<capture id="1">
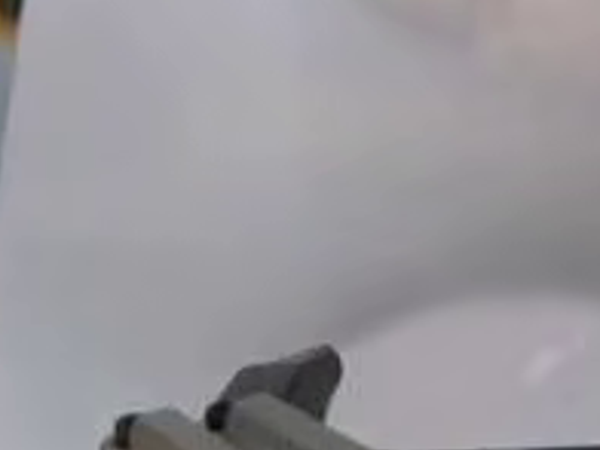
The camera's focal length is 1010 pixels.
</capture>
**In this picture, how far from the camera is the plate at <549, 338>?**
roughly 43.8 centimetres

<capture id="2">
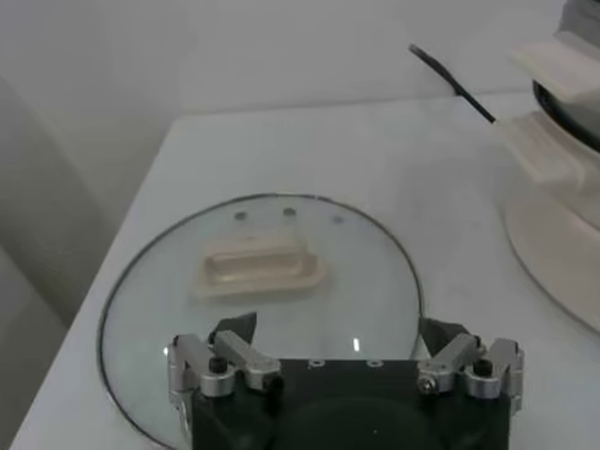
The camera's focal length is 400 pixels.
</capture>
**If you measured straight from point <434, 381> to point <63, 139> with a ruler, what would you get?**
roughly 70.8 centimetres

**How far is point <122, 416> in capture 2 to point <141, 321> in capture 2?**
roughly 8.2 centimetres

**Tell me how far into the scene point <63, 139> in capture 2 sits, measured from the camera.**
roughly 66.7 centimetres

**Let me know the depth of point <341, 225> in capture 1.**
roughly 46.1 centimetres

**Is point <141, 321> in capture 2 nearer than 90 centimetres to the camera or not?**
yes

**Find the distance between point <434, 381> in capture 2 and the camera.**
roughly 14.1 centimetres

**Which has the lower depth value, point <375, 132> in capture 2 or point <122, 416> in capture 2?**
point <122, 416> in capture 2

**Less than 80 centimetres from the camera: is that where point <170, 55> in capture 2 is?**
yes

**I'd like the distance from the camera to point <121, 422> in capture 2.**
roughly 29.7 centimetres

